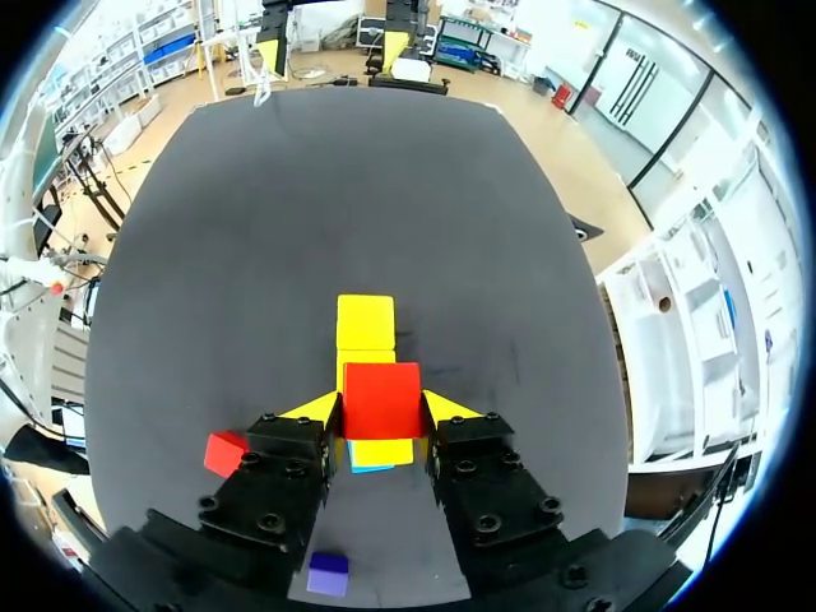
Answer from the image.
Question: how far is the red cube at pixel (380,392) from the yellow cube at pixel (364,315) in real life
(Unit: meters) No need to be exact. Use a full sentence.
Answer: Taking depth into account, the yellow cube at pixel (364,315) and the red cube at pixel (380,392) are 0.04 m apart.

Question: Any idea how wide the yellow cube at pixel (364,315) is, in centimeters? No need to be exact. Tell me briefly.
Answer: The yellow cube at pixel (364,315) measures 3 cm across.

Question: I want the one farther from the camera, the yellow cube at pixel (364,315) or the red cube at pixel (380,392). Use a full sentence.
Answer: Of the pair the yellow cube at pixel (364,315) and the red cube at pixel (380,392), the one farther out is the yellow cube.

